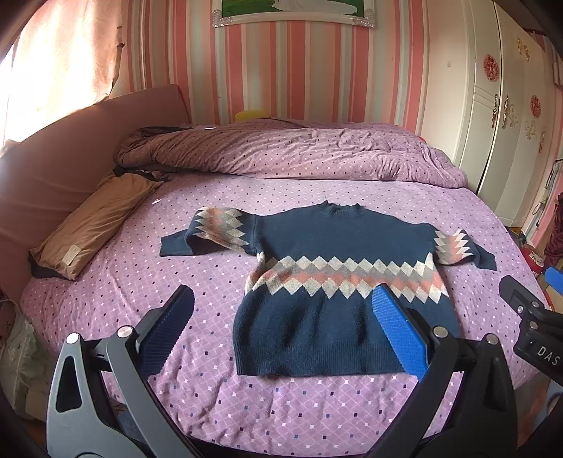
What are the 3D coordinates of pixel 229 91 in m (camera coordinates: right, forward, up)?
(-0.453, 1.601, 1.175)

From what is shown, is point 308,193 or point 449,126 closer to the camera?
point 308,193

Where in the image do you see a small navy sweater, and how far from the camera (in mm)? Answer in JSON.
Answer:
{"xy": [337, 278], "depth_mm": 509}

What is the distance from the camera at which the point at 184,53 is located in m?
1.348

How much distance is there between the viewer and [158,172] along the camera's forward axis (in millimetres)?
1077

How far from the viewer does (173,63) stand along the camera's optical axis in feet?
4.625

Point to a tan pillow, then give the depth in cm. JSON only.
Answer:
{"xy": [94, 225], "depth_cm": 61.8}

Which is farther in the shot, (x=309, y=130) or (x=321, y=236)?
(x=309, y=130)

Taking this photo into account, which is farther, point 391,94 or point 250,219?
point 391,94

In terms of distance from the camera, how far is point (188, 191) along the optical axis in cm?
92.3

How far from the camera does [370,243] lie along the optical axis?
2.060 ft

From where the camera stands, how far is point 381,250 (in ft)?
1.979

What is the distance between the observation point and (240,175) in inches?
40.14

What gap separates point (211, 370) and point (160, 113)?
68.46 inches

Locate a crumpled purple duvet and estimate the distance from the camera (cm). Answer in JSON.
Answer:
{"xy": [299, 151], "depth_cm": 98.3}

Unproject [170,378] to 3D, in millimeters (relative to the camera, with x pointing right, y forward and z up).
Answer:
(-226, 317, -310)

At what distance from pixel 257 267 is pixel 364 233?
365mm

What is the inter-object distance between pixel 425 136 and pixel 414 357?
210.0cm

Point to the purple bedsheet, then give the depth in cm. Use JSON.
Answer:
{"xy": [140, 282], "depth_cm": 50.2}

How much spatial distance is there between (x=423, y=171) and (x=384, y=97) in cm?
99.3

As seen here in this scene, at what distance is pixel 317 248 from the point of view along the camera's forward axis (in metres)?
0.617
